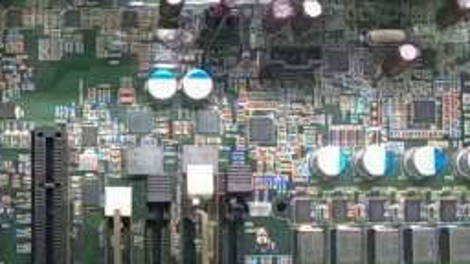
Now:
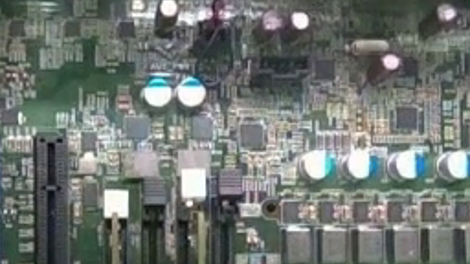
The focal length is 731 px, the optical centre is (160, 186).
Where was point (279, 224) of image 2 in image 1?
[291, 224]
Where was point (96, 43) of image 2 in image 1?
[97, 33]
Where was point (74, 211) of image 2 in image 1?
[74, 210]
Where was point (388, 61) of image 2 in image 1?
[405, 51]
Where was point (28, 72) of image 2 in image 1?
[26, 64]
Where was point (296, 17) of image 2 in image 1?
[308, 5]
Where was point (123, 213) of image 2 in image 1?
[126, 211]
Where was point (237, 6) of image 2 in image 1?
out of view
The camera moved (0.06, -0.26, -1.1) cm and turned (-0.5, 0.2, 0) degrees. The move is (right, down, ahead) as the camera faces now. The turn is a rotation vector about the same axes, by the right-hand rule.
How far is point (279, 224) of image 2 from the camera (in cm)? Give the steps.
In image 1: (291, 224)
Lens distortion: small
With the camera's turn undone = (291, 224) rotated by (0.5, -0.2, 0) degrees = (288, 218)
Disparity in x = 288 - 279 = 9 px, too small to triangulate
Depth by eye ≈ 21.2 cm
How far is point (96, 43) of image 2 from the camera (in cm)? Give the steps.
In image 1: (97, 33)
Lens distortion: small
With the camera's turn undone = (97, 33) rotated by (0.5, -0.2, 0) degrees = (94, 26)
Disparity in y = 26 - 43 = -17 px
Pixels from centre = 26 - 186 = -160 px
Depth = (focal length × move down - pixels from centre × move ahead) / disparity = (731 × (-0.26) - (-160) × (-1.1)) / (-17) = (-190.06 - 176) / (-17) = -366.06 / (-17) = 21.5 cm
